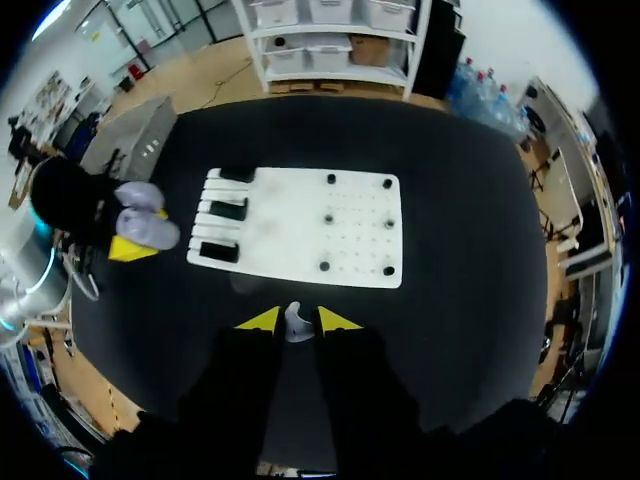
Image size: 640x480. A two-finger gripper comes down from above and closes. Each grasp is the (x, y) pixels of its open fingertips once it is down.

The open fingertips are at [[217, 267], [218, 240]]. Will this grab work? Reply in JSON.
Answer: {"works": true}

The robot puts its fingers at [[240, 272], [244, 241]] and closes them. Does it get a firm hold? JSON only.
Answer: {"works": true}

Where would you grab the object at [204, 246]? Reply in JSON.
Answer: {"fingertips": [[223, 270], [227, 239]]}

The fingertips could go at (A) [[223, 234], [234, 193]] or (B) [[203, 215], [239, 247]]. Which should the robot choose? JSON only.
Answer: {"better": "A", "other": "slips"}

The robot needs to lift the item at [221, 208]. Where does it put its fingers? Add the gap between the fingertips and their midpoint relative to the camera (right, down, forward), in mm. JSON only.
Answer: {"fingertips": [[230, 227], [235, 199]], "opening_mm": 43, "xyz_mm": [-104, -28, 284]}

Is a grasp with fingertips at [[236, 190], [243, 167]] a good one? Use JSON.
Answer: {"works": true}

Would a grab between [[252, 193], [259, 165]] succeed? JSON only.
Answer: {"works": true}

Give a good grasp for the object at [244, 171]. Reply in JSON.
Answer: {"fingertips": [[235, 193], [244, 164]]}

